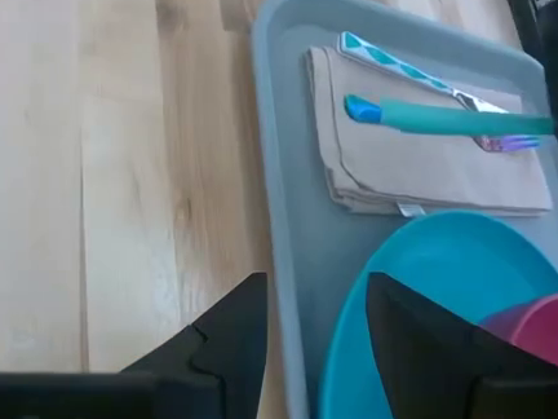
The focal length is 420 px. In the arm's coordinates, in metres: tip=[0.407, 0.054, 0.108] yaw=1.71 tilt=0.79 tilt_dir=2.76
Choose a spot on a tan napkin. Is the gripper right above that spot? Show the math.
Tan napkin: at (430, 162)
Spot straight below the gripper: (191, 315)
Offset right in the image: about 0.175 m
Offset up in the image: about 0.119 m
Image right, in the arm's axes = (cos(yaw), sin(yaw)) = (cos(1.71), sin(1.71)) = (-0.139, 0.990)
Image up, in the arm's axes = (-sin(yaw), cos(yaw)) = (-0.990, -0.139)
Move = offset right * image right + offset up * image up = 0.175 * (-0.139, 0.990) + 0.119 * (-0.990, -0.139) = (-0.142, 0.157) m
Target = tip + move = (0.407, 0.054) + (-0.142, 0.157) = (0.265, 0.211) m
Distance to move = sqrt((-0.142)^2 + 0.157^2) = 0.212 m
Lined up (within 0.02 m)? 0.212 >= 0.02, so no
